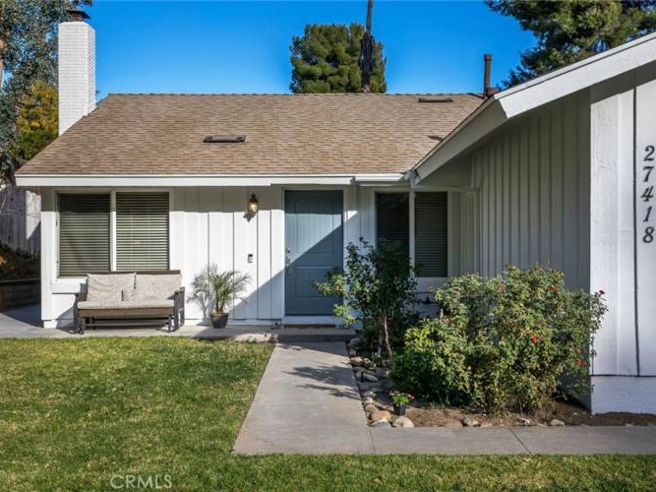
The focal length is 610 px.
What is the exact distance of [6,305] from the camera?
12688 millimetres

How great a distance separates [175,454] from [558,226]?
3.72m

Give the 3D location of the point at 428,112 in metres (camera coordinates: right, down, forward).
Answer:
(2.06, -2.74, 12.49)

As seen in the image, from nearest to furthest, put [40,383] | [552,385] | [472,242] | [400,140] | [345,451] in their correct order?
[345,451] < [552,385] < [40,383] < [472,242] < [400,140]

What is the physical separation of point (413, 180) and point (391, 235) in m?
1.39

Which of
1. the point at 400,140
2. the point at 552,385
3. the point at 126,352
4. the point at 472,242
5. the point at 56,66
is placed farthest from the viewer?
the point at 56,66

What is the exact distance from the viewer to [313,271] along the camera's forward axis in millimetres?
10193

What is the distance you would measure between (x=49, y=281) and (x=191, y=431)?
254 inches

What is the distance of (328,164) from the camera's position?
10040 millimetres

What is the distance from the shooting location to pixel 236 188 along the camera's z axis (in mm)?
10058

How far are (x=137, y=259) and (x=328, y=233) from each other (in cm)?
322

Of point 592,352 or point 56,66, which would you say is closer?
point 592,352

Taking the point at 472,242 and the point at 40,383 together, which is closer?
the point at 40,383

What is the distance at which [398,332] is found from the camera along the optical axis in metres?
7.59

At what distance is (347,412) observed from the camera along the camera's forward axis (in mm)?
4987

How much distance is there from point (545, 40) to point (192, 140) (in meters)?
11.7

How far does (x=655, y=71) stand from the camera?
189 inches

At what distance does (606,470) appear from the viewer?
367cm

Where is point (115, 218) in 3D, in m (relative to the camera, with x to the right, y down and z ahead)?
(-3.50, -0.45, 9.94)

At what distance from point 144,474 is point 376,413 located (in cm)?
201

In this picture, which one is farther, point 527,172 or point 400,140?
point 400,140

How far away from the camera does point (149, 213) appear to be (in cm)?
1002

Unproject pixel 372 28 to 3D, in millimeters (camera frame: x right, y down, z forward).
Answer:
(1601, -7891, 21977)
